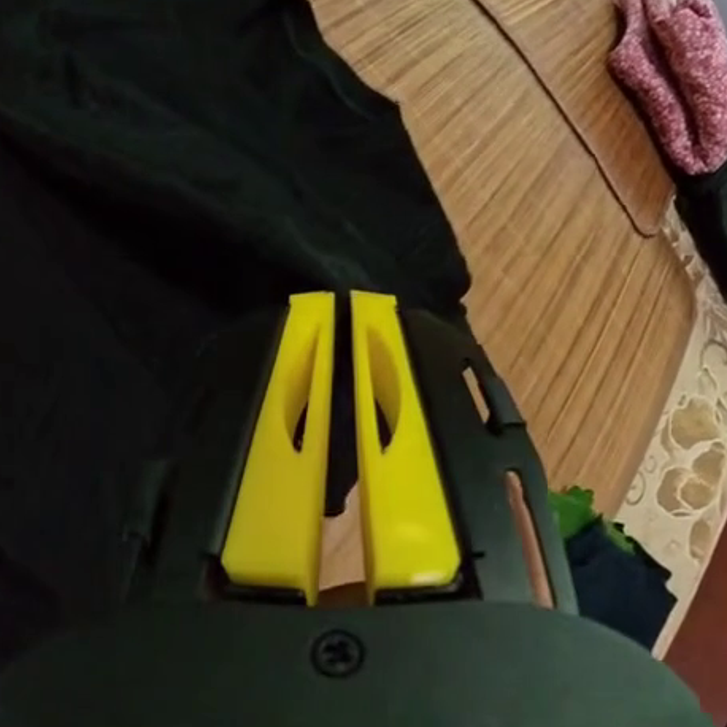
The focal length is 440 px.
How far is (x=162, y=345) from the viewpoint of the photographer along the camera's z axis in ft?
1.11

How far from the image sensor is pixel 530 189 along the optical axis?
0.53m

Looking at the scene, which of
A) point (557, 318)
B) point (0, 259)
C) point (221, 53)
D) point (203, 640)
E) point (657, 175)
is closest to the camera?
point (203, 640)

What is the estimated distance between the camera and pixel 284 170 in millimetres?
378

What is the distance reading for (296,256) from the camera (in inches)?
14.38

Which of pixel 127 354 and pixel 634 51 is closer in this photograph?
pixel 127 354

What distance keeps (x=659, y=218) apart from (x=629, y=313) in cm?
21.9

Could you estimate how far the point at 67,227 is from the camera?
0.990 feet

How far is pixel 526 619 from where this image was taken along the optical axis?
52 millimetres

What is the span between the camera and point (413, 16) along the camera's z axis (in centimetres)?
45.4

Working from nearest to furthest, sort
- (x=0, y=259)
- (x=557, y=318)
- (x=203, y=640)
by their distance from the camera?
(x=203, y=640), (x=0, y=259), (x=557, y=318)

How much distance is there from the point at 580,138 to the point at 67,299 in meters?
0.70

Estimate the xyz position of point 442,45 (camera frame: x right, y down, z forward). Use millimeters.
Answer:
(106, -405, 470)

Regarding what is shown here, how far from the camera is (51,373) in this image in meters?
0.31

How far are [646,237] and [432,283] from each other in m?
0.48

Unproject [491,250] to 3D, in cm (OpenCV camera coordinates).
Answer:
(15.3, -13.2, 49.9)

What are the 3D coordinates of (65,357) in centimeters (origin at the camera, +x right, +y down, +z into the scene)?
(-24.2, 0.1, 31.1)

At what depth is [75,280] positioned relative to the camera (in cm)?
31.1

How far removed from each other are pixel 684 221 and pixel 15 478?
1.07 metres

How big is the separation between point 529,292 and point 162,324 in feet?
1.38

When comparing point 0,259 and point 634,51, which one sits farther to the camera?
point 634,51

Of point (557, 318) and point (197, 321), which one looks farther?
point (557, 318)

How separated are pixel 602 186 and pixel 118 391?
699mm
